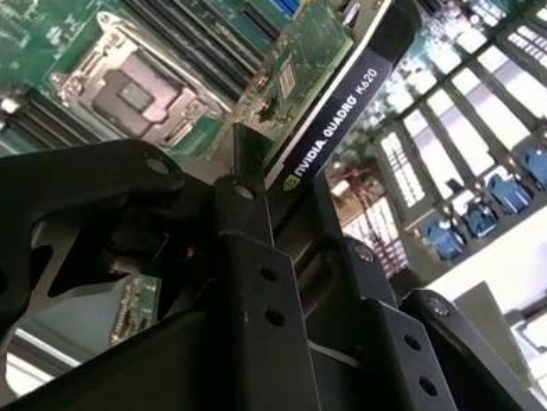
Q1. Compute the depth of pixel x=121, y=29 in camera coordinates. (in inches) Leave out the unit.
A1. 13.6

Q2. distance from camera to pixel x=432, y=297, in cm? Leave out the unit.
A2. 11.8

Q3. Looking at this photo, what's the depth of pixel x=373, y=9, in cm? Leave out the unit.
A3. 12.2

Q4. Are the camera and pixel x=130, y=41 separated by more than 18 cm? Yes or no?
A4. Yes

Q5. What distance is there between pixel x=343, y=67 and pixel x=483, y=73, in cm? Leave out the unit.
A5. 25.6

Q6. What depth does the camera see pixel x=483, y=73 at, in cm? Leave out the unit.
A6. 34.5

